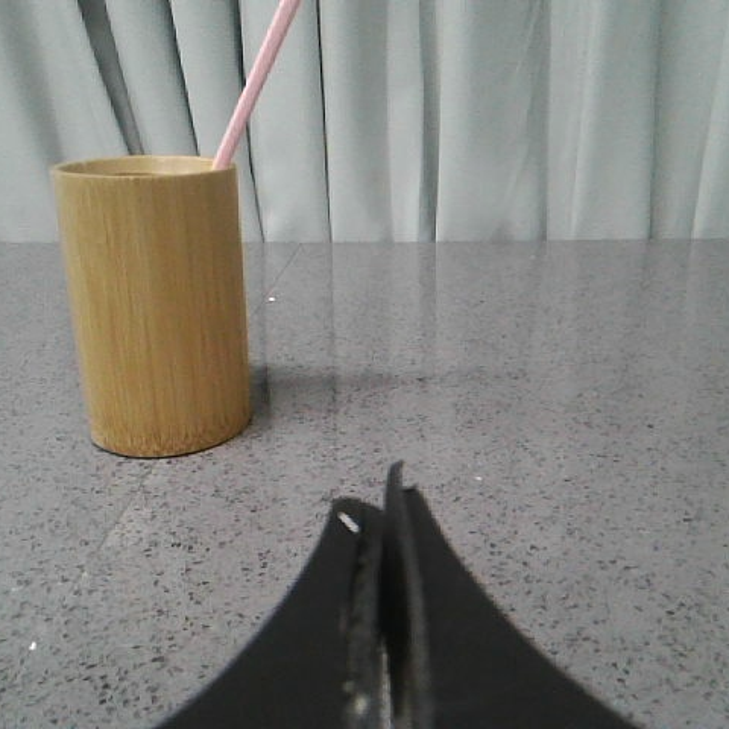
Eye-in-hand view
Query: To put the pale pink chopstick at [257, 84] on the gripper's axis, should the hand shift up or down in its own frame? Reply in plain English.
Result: In the gripper's own frame, pointing straight at the pale pink chopstick at [257, 84] requires the gripper to move up.
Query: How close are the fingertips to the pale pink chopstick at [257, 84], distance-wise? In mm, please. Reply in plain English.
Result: From the fingertips, the distance to the pale pink chopstick at [257, 84] comes to 265 millimeters.
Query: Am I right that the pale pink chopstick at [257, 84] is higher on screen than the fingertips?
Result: Yes.
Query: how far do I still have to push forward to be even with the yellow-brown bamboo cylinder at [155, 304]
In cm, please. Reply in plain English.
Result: Only counting the approach direction, the yellow-brown bamboo cylinder at [155, 304] is forward of the fingertip plane by 21.2 centimeters.
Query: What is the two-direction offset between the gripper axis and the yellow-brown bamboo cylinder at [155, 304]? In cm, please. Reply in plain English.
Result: Aligning the claw with the yellow-brown bamboo cylinder at [155, 304] in gripper coordinates takes 9.6 centimeters to the left and 2.6 centimeters down.
